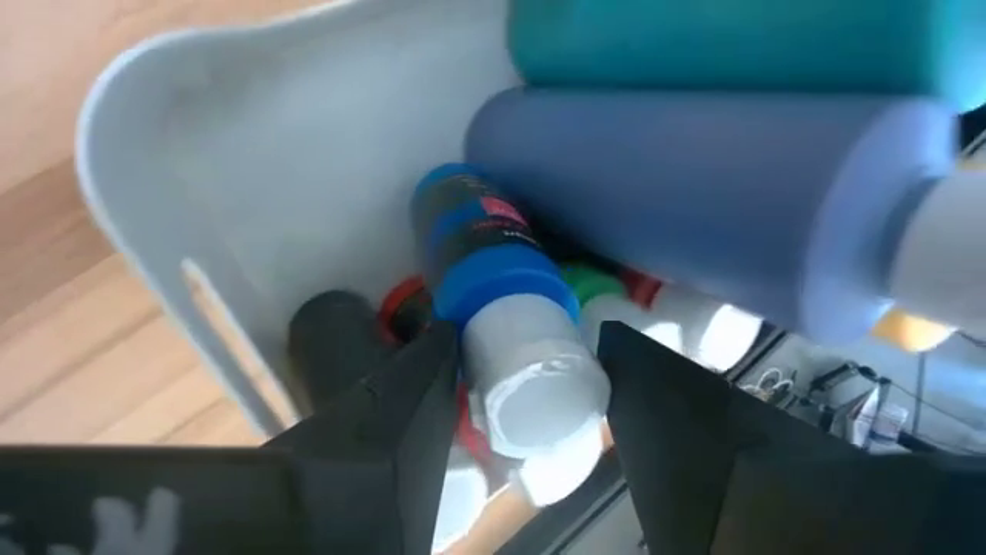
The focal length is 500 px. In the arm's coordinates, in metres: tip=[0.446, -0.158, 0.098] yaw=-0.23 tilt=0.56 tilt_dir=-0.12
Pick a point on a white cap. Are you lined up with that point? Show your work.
White cap: pixel (529, 358)
Where the gripper would land: (536, 364)
Gap right in the image ~ -0.013 m
Gap up in the image ~ 0.010 m
Image right, in the arm's axes = (cos(yaw), sin(yaw)) = (cos(-0.23), sin(-0.23)) = (0.974, -0.228)
Image up, in the arm's axes = (-sin(yaw), cos(yaw)) = (0.228, 0.974)
Move = gap right * image right + gap up * image up = -0.013 * (0.974, -0.228) + 0.010 * (0.228, 0.974) = (-0.010, 0.013) m
Goal = tip + move = (0.446, -0.158) + (-0.010, 0.013) = (0.436, -0.145) m
Distance to move = sqrt((-0.010)**2 + 0.013**2) = 0.016 m
Lined up (within 0.02 m)? 0.016 < 0.02, so yes
